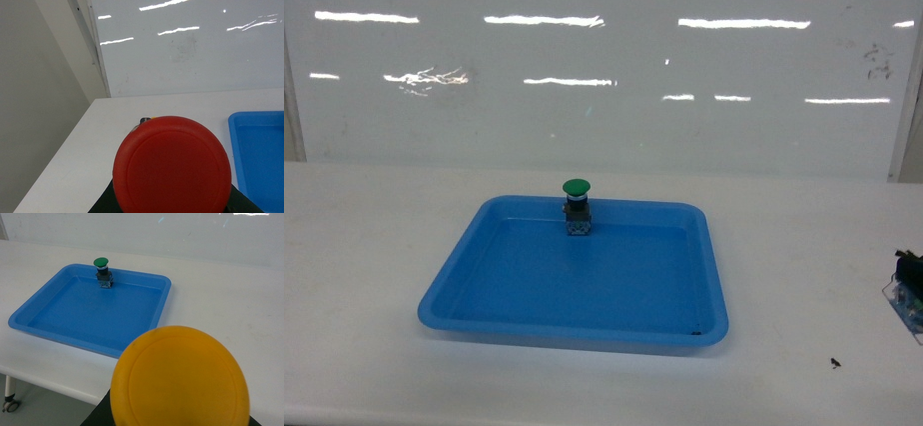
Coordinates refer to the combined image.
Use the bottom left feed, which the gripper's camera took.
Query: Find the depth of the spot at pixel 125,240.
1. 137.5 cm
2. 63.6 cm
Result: 2
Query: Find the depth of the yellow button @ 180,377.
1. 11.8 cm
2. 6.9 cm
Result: 2
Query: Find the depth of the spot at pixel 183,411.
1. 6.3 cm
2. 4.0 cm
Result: 1
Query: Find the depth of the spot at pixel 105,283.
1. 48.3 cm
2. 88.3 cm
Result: 1
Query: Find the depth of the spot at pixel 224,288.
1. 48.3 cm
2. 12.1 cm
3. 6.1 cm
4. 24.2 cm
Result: 1
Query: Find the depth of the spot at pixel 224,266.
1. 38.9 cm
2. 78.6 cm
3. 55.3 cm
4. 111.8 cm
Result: 3
